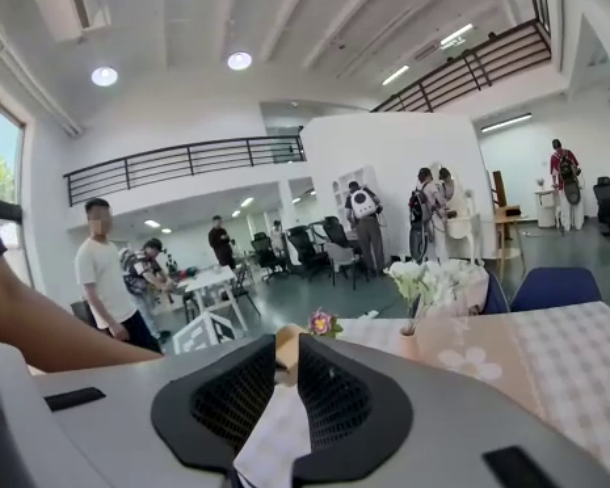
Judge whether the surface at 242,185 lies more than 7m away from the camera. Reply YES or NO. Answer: NO
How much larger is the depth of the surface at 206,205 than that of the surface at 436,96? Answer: 1.31m
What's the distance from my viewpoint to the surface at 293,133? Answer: 5.01m
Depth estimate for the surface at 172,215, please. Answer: 4.07m
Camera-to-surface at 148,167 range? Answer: 3.23m
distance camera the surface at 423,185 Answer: 2.32m
